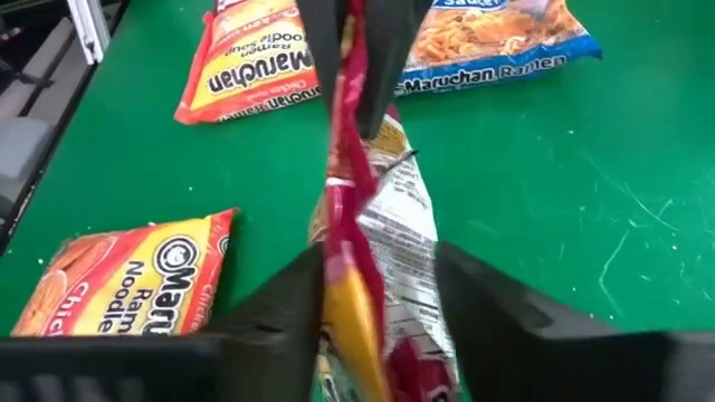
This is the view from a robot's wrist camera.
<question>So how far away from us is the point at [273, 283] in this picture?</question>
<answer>78mm.</answer>
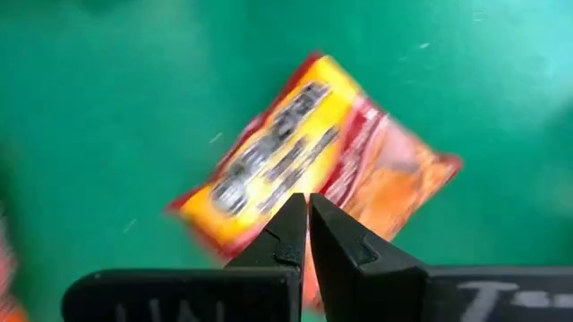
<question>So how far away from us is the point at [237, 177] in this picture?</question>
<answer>164mm.</answer>
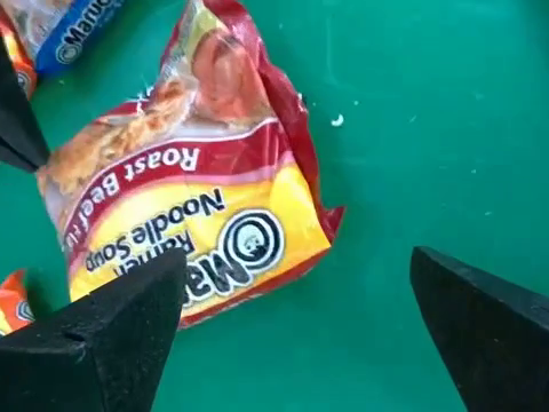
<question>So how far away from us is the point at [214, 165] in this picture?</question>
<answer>135mm.</answer>
